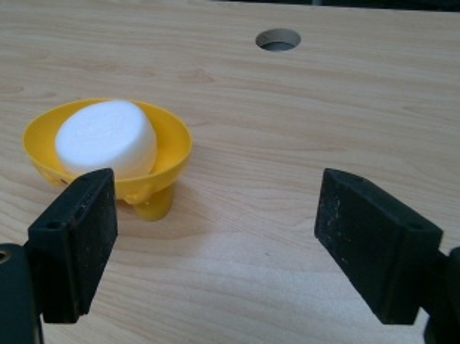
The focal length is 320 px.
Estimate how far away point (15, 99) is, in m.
0.363
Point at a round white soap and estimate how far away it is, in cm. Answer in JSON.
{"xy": [106, 137], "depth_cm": 20.6}
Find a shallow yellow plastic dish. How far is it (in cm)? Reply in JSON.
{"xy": [145, 191], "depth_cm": 20.1}
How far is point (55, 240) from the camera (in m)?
0.068
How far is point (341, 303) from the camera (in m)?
0.186
